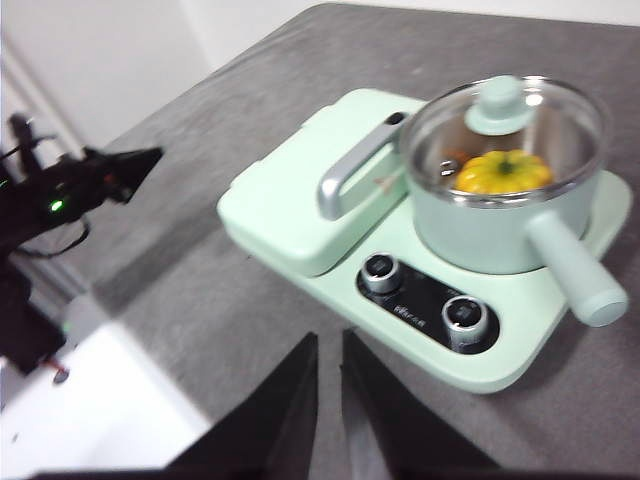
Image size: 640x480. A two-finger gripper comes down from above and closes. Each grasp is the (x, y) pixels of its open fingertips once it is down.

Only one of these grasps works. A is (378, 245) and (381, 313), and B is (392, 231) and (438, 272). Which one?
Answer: A

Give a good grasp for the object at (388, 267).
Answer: [[359, 258], [408, 298]]

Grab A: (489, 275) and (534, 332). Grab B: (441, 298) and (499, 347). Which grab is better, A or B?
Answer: B

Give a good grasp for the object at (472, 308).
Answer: [[431, 324], [503, 323]]

